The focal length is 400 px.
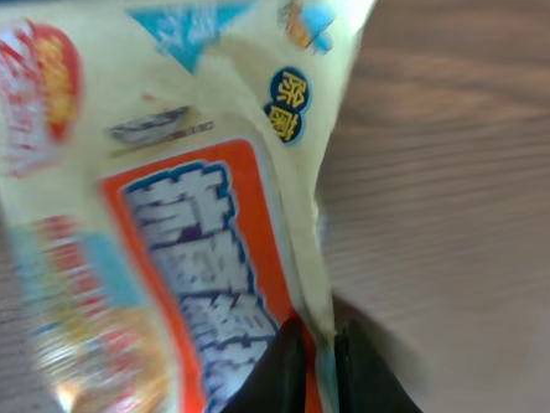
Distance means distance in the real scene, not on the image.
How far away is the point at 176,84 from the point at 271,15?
4.4cm

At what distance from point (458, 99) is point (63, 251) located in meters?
0.170

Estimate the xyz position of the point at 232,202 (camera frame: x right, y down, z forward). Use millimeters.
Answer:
(-14, -1, 140)

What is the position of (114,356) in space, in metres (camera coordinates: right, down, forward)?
(-0.057, 0.053, 0.150)

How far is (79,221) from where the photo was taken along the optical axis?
0.469 feet

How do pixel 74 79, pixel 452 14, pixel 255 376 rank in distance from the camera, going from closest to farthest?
pixel 255 376 → pixel 74 79 → pixel 452 14

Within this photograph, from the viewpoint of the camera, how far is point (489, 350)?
0.185 metres

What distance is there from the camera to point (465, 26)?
173mm

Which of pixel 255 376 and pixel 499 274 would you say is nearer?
pixel 255 376

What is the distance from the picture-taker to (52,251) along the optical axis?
144 millimetres

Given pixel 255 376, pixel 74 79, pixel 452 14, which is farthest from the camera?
pixel 452 14

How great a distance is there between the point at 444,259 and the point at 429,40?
98 mm

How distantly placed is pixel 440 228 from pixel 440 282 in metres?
0.024

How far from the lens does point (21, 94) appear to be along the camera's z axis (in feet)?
0.451

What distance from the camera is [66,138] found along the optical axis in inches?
5.53

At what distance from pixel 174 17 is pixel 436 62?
0.362ft

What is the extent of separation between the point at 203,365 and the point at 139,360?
0.023 meters

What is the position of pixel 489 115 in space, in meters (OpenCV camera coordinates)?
(0.101, -0.043, 0.178)

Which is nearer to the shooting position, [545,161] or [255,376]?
[255,376]

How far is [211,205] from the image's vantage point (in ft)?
0.459

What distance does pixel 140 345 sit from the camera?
0.149 m

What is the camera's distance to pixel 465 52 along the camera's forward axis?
6.85 inches
